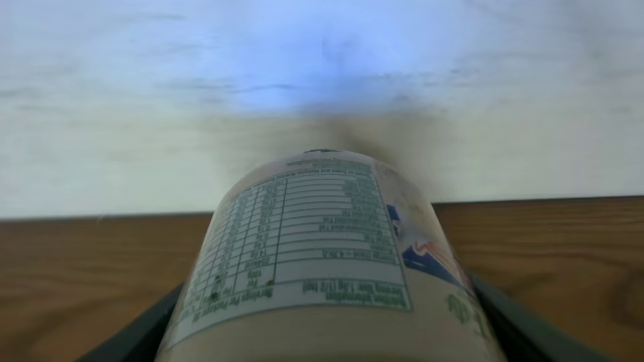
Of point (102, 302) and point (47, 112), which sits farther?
point (102, 302)

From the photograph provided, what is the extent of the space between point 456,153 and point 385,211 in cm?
18.1

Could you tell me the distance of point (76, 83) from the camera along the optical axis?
17.1cm

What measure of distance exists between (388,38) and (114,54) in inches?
5.23

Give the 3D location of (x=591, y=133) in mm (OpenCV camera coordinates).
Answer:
(182, -31, 216)

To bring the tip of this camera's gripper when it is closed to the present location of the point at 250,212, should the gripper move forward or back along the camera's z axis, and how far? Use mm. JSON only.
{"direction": "back", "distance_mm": 22}

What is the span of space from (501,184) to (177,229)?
27.7 cm

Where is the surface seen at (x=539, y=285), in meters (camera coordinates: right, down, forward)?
(0.179, 0.086, 0.262)

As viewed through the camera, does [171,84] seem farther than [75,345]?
No

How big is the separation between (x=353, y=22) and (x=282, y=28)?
0.033 meters

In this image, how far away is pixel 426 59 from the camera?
16.5 centimetres

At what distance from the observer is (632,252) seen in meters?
0.278

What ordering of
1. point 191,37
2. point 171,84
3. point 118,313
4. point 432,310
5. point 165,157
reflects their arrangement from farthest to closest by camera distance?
1. point 118,313
2. point 165,157
3. point 171,84
4. point 191,37
5. point 432,310

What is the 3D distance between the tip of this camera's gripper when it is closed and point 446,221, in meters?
0.229

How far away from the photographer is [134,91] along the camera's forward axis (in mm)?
176

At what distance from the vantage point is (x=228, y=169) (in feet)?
0.772

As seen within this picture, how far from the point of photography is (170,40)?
0.500ft

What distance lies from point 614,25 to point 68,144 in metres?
0.311

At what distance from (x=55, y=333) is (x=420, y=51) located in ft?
1.028

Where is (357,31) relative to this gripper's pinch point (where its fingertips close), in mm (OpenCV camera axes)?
(18, -104, 56)

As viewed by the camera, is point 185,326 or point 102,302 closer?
point 185,326

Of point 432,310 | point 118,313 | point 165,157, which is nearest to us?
point 432,310

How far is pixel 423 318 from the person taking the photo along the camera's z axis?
5.0cm

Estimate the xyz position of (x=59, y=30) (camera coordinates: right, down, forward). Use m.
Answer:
(-0.118, -0.068, 0.147)

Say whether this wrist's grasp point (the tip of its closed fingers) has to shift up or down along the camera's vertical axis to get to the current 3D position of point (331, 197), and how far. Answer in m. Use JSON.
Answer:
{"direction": "up", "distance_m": 0.031}

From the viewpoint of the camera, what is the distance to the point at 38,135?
0.659 ft

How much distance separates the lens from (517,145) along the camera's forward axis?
224mm
